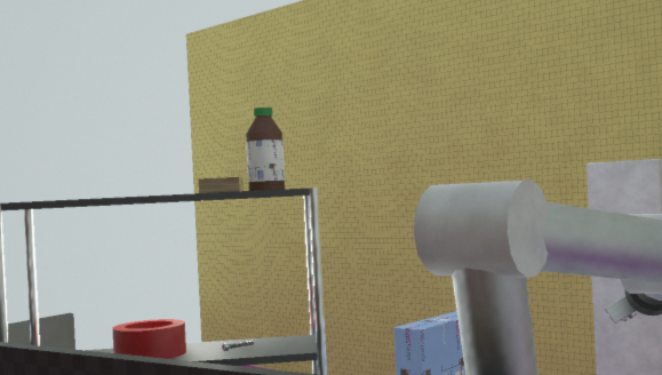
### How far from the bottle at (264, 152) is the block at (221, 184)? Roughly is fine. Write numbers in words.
ten centimetres

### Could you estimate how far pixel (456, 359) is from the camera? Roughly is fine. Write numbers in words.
one hundred twenty-eight centimetres

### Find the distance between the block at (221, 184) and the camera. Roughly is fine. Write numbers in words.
one hundred thirty-two centimetres

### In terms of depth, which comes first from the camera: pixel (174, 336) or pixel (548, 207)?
pixel (548, 207)

